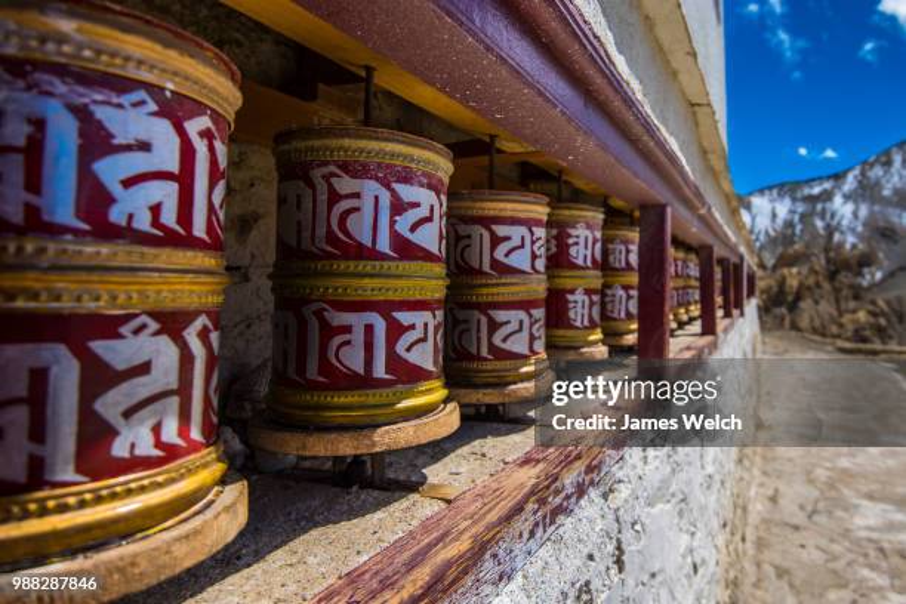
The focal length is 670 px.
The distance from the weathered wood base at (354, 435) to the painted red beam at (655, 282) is 43.2 inches.
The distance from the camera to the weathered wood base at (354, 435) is 28.9 inches.
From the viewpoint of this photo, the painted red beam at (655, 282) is 64.2 inches away.
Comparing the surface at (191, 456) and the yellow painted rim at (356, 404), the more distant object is the yellow painted rim at (356, 404).
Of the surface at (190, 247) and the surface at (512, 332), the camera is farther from the surface at (512, 332).
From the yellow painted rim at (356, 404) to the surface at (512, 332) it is 15.3 inches.
